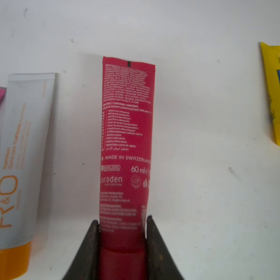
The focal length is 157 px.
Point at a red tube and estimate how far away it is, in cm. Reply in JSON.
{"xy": [126, 136], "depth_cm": 9.5}
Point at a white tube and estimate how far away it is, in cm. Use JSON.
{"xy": [23, 155], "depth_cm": 13.8}
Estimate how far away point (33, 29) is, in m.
0.197
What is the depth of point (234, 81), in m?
0.211
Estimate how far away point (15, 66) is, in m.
0.180
